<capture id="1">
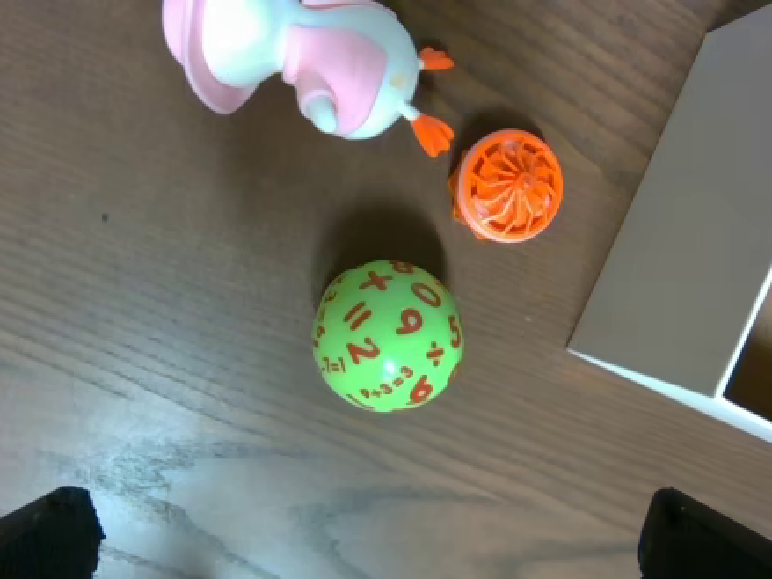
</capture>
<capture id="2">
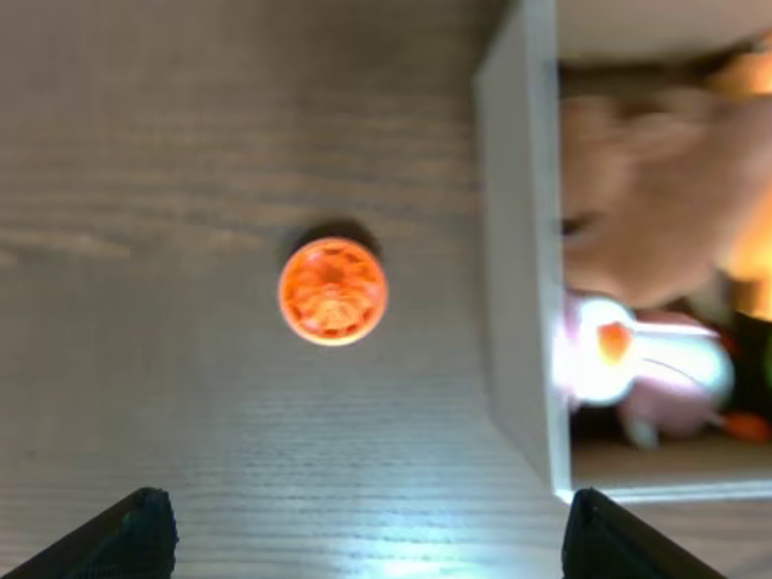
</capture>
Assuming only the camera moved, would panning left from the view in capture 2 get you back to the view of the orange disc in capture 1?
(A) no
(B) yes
(B)
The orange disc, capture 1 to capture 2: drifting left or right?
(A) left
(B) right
(A)
